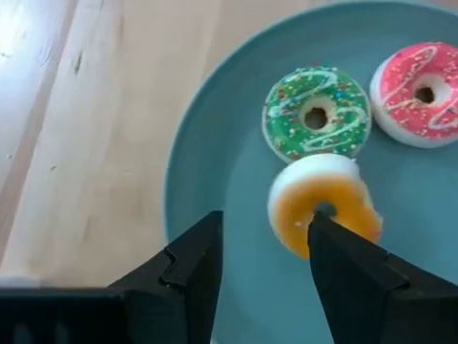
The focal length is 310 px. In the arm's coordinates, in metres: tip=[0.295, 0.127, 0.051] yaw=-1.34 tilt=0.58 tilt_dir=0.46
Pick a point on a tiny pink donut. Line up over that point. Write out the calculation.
Tiny pink donut: pixel (429, 85)
Going straight down, the gripper lands at: (274, 230)
Error right in the image ≈ 0.070 m
Error up in the image ≈ 0.062 m
Image right, in the arm's axes = (cos(yaw), sin(yaw)) = (cos(-1.34), sin(-1.34)) = (0.229, -0.973)
Image up, in the arm's axes = (-sin(yaw), cos(yaw)) = (0.973, 0.229)
Move = error right · image right + error up · image up = 0.070 · (0.229, -0.973) + 0.062 · (0.973, 0.229) = (0.076, -0.054) m
New position = tip + move = (0.295, 0.127) + (0.076, -0.054) = (0.371, 0.073) m
Distance to move = √(0.076² + (-0.054)²) = 0.093 m
Lined up before the move (within 0.02 m)? 0.093 ≥ 0.02, so no
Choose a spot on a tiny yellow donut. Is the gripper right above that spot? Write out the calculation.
Tiny yellow donut: pixel (320, 181)
Going straight down, the gripper lands at: (274, 230)
Error right in the image ≈ 0.019 m
Error up in the image ≈ 0.018 m
Image right, in the arm's axes = (cos(yaw), sin(yaw)) = (cos(-1.34), sin(-1.34)) = (0.229, -0.973)
Image up, in the arm's axes = (-sin(yaw), cos(yaw)) = (0.973, 0.229)
Move = error right · image right + error up · image up = 0.019 · (0.229, -0.973) + 0.018 · (0.973, 0.229) = (0.022, -0.014) m
New position = tip + move = (0.295, 0.127) + (0.022, -0.014) = (0.317, 0.113) m
Distance to move = √(0.022² + (-0.014)²) = 0.026 m
Lined up (within 0.02 m)? 0.026 ≥ 0.02, so no
